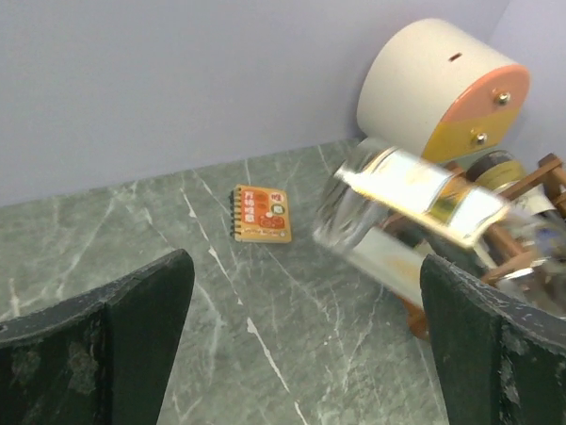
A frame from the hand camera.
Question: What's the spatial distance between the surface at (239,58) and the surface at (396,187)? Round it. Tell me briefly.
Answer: Roughly 0.39 metres in a straight line.

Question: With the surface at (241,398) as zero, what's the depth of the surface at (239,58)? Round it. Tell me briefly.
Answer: The surface at (239,58) is farther by 0.13 metres.

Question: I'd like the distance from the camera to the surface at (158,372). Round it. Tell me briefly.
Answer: About 0.12 metres.

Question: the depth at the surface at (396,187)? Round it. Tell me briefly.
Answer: Close to 0.25 metres.

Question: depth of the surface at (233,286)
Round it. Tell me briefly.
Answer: It's 0.53 metres away.

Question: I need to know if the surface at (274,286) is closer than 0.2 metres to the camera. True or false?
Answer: False.

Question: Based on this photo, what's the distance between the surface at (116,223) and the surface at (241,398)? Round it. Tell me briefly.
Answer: 0.28 metres

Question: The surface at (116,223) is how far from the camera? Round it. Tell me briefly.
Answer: Looks like 0.56 metres.

